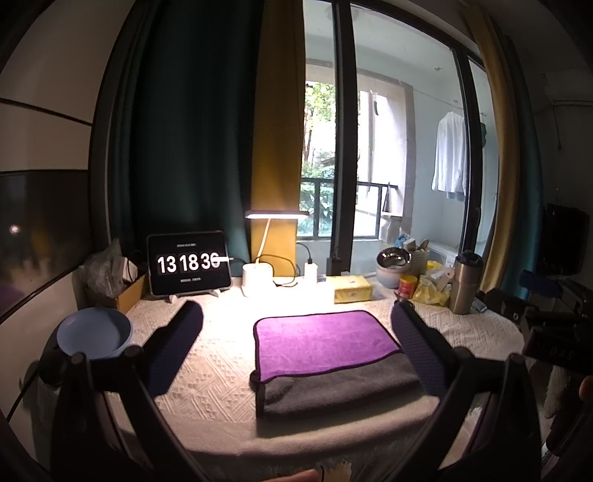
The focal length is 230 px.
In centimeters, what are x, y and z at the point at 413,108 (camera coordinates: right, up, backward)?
(140.0, 154.4, -208.2)

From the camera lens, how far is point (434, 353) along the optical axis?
0.068 m

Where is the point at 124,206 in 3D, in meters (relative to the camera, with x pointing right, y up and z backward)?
(-0.529, 0.103, -0.557)

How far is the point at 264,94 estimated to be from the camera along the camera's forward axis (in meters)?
0.548

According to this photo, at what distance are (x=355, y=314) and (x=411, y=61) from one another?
3.014 metres

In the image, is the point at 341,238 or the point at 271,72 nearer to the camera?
the point at 271,72

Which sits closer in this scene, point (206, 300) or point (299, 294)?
point (206, 300)

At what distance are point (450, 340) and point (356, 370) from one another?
259mm

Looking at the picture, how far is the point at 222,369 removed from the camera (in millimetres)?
348

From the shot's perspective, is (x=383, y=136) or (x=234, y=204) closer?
(x=234, y=204)

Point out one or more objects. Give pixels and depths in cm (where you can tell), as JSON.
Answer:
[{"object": "yellow tissue pack", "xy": [352, 289], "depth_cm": 61.5}, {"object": "white textured tablecloth", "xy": [219, 367], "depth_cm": 35.1}, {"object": "lit desk lamp", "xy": [259, 274], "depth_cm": 67.4}, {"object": "folded towel", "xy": [326, 345], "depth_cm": 43.3}, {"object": "blue bowl", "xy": [95, 332]}, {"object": "tablet clock", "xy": [189, 263], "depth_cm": 61.5}]

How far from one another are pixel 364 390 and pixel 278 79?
762 mm

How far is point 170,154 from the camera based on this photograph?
575mm

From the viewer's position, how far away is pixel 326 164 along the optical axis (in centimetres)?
232.8

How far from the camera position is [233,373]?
34.2 cm

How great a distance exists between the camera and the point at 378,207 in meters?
2.524

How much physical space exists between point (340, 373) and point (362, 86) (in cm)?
275.8

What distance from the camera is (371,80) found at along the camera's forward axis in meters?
2.056
